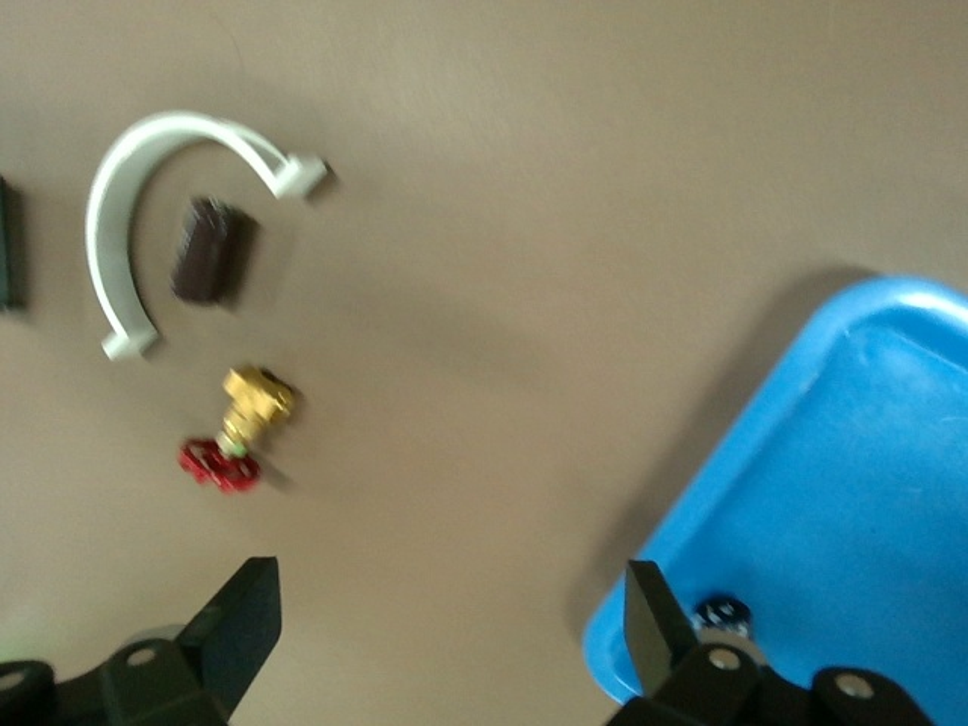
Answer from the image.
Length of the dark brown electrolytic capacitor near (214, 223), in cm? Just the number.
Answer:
6.3
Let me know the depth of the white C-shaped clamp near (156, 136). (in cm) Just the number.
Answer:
34.8
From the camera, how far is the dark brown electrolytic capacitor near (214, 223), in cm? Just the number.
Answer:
34.3
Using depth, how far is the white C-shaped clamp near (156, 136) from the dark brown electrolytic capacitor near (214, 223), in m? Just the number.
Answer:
0.065
